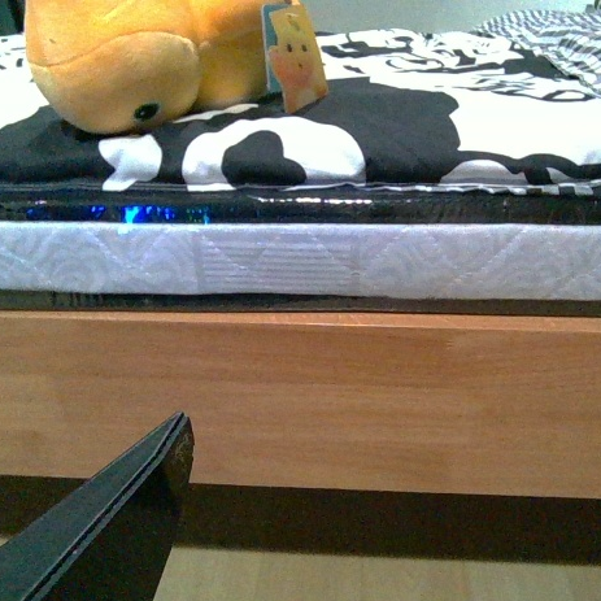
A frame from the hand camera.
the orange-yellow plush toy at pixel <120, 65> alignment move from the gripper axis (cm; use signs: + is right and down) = [-16.2, -4.5]
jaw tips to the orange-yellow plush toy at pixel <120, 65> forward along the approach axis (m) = 0.289
